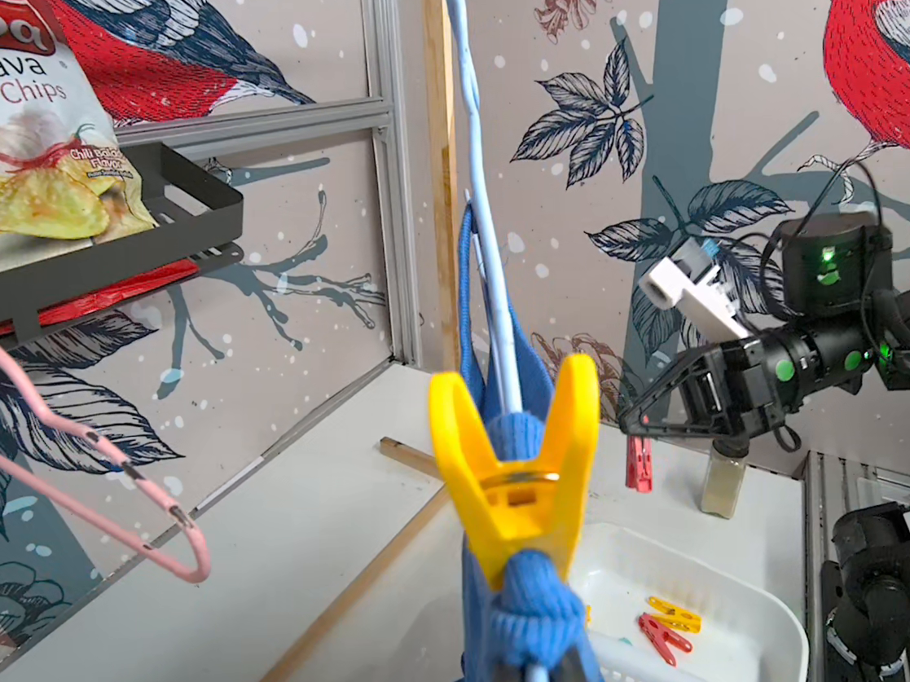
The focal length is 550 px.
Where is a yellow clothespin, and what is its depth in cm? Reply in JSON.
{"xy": [520, 501], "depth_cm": 9.1}
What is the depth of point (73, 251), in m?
0.394
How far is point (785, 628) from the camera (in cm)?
52.8
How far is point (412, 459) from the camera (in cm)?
78.1
